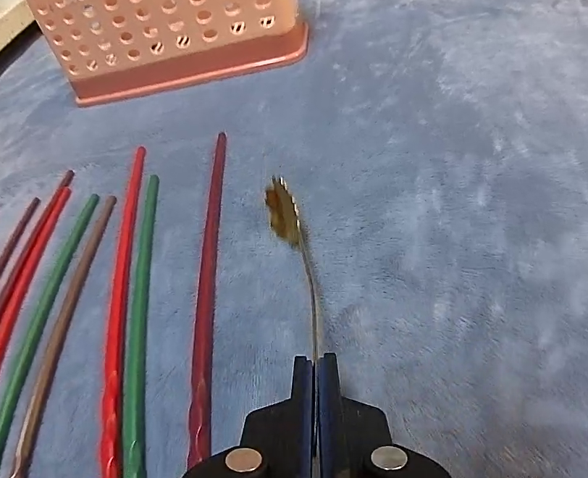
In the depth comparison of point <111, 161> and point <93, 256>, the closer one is point <93, 256>.
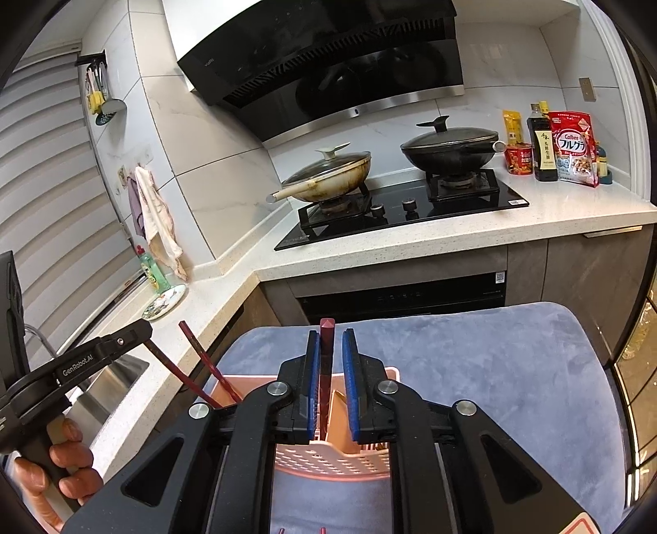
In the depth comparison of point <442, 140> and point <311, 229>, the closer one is point <442, 140>.
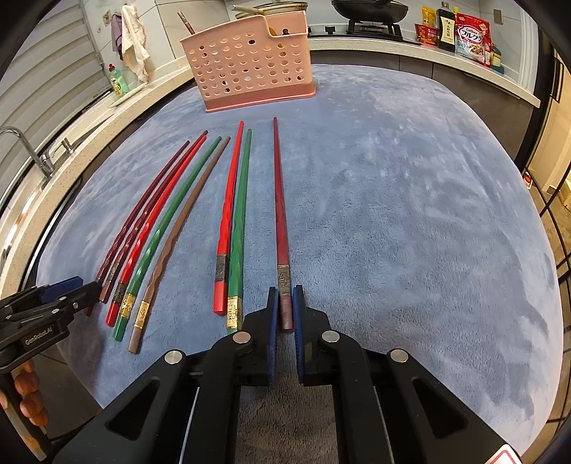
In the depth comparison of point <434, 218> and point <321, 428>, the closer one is point <321, 428>.
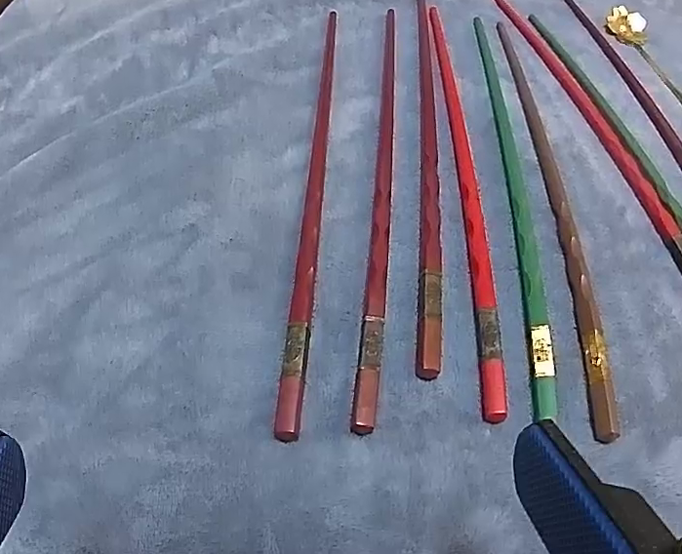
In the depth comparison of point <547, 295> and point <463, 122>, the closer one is point <547, 295>.
